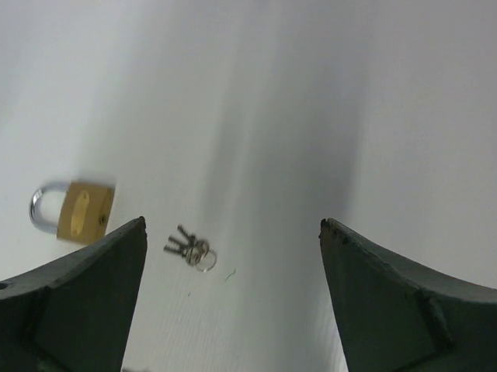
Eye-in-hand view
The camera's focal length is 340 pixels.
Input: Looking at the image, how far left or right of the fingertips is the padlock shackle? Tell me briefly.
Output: Probably 22.6cm left.
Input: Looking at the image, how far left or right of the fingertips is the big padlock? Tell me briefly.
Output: Probably 16.6cm left.
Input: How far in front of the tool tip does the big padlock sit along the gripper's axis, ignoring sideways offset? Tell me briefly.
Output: The big padlock is 11.4cm ahead.
